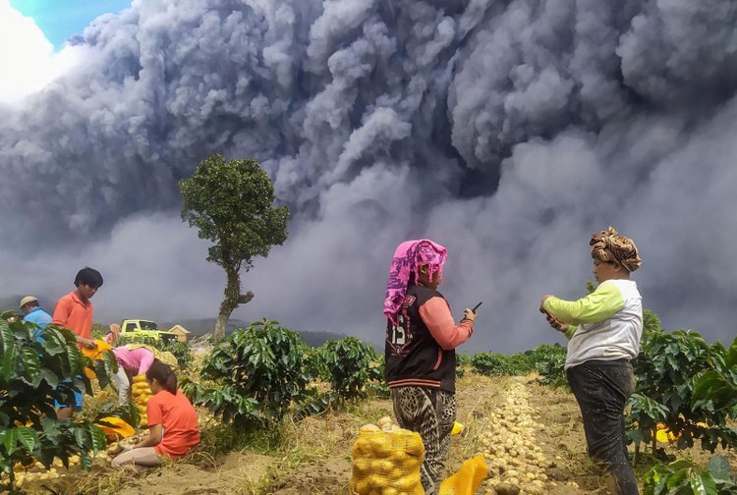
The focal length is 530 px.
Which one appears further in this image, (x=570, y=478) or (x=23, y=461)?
(x=570, y=478)

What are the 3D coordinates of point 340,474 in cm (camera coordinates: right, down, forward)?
(-20, 163, 377)

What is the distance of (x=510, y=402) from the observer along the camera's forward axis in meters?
8.95

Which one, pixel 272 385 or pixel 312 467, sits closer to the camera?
pixel 312 467

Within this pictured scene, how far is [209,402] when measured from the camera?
15.0 feet

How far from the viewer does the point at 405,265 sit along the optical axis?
288 cm

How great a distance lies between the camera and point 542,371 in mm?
13055

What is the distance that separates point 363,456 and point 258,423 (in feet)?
8.84

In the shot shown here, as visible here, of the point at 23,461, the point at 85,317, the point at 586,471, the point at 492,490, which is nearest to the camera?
the point at 23,461

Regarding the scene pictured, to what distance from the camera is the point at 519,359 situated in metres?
20.5

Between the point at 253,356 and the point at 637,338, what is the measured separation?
3161mm

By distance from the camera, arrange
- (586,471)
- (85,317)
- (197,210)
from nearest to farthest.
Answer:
1. (586,471)
2. (85,317)
3. (197,210)

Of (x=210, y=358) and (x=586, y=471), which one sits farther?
(x=210, y=358)

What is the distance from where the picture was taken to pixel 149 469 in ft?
13.3

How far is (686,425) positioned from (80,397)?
4.80 metres

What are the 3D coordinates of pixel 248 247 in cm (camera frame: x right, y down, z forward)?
(-465, 2, 2039)

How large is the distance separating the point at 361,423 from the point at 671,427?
10.2 ft

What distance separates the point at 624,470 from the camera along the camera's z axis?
9.52 feet

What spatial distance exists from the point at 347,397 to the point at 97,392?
349cm

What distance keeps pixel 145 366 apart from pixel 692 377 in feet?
16.0

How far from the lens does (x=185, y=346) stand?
41.1ft

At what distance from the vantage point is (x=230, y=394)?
4.57 m

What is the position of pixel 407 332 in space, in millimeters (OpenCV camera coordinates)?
(208, 454, 2822)
